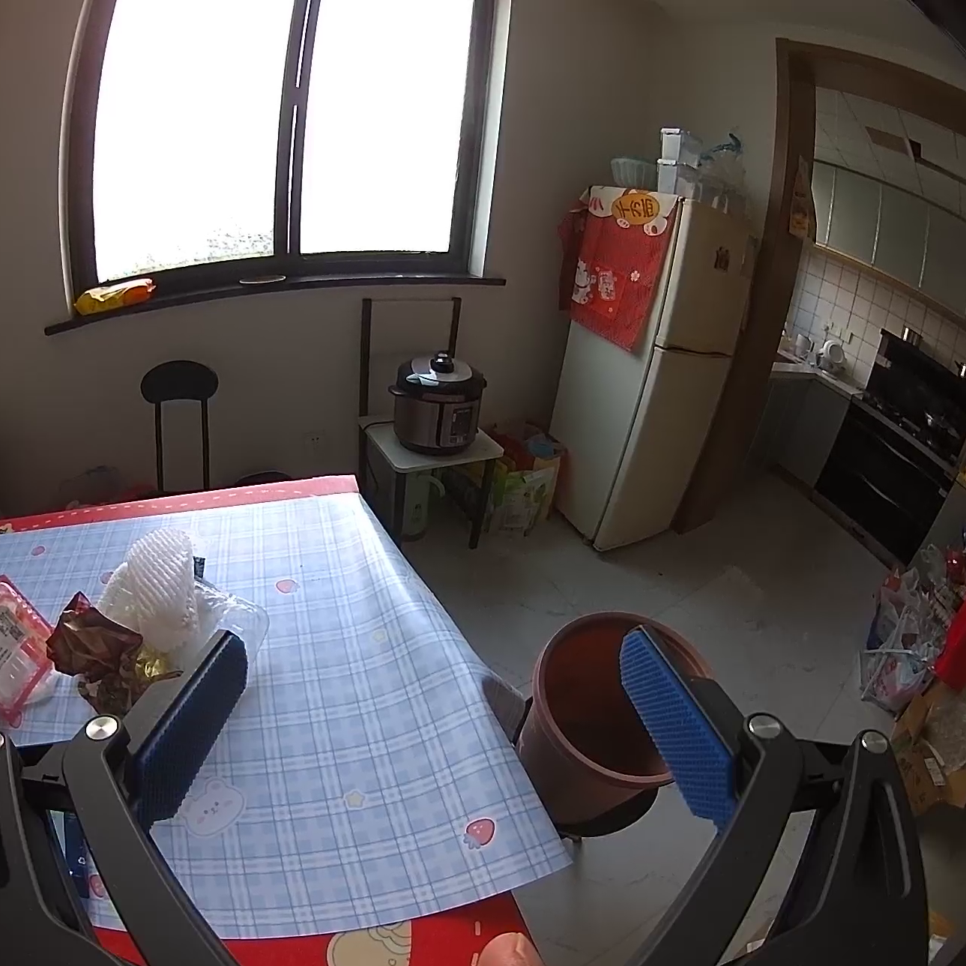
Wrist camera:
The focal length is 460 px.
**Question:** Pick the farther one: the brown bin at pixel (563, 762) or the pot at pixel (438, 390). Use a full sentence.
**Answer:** Between the brown bin at pixel (563, 762) and the pot at pixel (438, 390), the object deeper in the scene is the pot.

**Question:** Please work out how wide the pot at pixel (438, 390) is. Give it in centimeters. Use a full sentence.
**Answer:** The true width of the pot at pixel (438, 390) is 27.4 centimeters.

